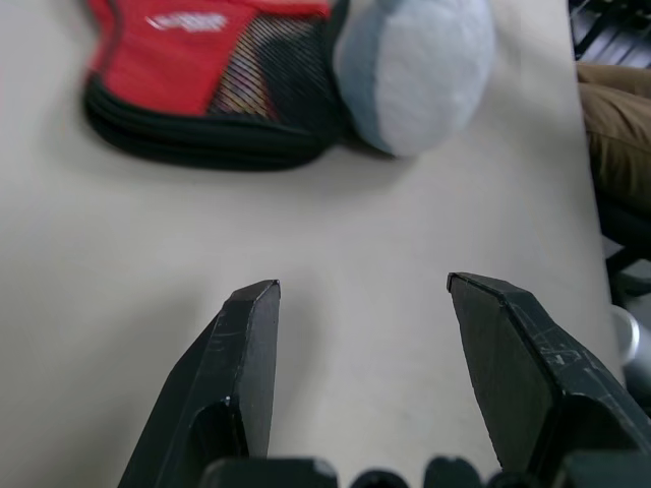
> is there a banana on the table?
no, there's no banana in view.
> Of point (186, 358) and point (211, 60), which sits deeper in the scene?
My answer is point (211, 60).
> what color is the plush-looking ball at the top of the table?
it's white and light blue.
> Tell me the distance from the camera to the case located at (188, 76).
Its depth is about 18.2 cm.
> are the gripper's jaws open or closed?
the jaws are open with nothing between them.
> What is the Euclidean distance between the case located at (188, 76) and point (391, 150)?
I get 10.2 cm.
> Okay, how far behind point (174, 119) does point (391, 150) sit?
Close to 3.5 cm.
